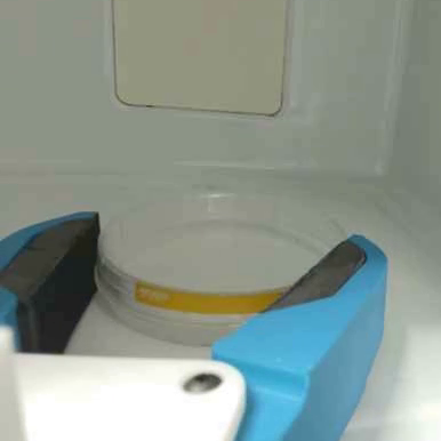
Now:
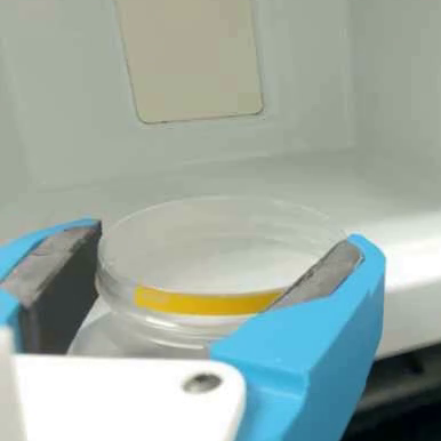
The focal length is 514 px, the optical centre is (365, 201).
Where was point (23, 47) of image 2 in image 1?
out of view
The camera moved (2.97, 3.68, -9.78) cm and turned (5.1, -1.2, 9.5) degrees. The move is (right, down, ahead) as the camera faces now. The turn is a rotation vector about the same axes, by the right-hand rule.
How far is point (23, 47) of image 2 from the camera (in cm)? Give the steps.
Same point in image 1: out of view, so can't triangulate
Estimated depth ≈ 37.0 cm
